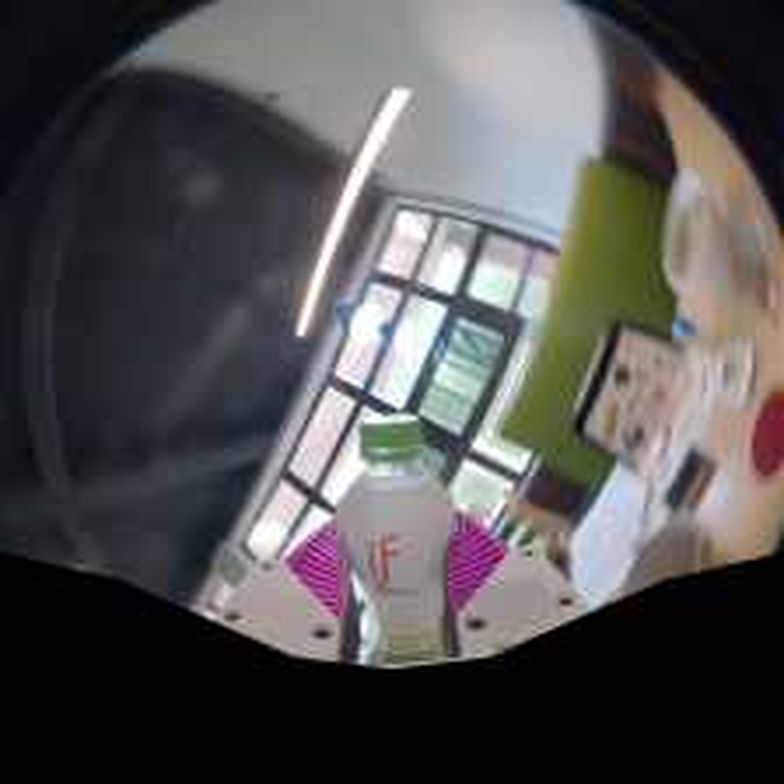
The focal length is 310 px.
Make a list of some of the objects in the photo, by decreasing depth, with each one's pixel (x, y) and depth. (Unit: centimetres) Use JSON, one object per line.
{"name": "green partition panel", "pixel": [610, 257], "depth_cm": 84.0}
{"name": "white paper sheet", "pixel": [607, 540], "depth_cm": 37.4}

